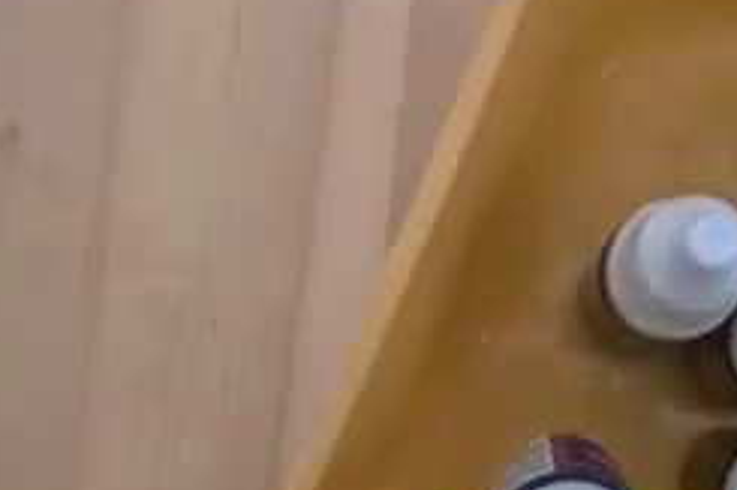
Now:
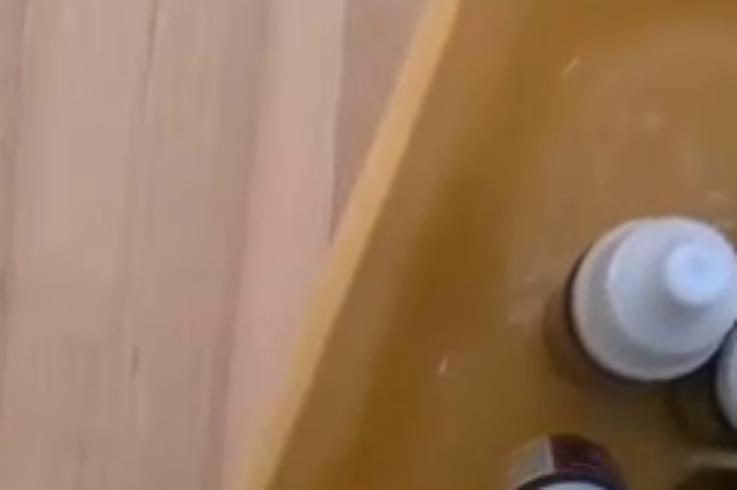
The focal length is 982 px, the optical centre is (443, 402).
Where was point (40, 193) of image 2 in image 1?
[131, 182]
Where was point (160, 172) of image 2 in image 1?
[240, 166]
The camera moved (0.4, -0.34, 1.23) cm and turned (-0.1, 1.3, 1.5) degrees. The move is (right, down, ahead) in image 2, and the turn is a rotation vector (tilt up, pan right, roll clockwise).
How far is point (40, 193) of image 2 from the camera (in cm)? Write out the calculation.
Match in image 1: (131, 182)
Lens distortion: small
With the camera's turn undone = (131, 182) rotated by (0.1, -1.3, -1.5) degrees = (100, 187)
Disparity in x = 100 - 40 = 60 px
Pixels from centre = 100 - 443 = -343 px
Depth = (focal length × move right - pixels from centre × move ahead) / disparity = (982 × 0.4 - (-343) × 1.23) / 60 = (392.8 - (-421.89)) / 60 = 814.69 / 60 = 13.6 cm
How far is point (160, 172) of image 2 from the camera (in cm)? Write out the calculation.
Match in image 1: (240, 166)
Lens distortion: small
With the camera's turn undone = (240, 166) rotated by (0.1, -1.3, -1.5) degrees = (210, 169)
Disparity in x = 210 - 160 = 50 px
Pixels from centre = 210 - 443 = -233 px
Depth = (focal length × move right - pixels from centre × move ahead) / disparity = (982 × 0.4 - (-233) × 1.23) / 50 = (392.8 - (-286.59)) / 50 = 679.39 / 50 = 13.6 cm
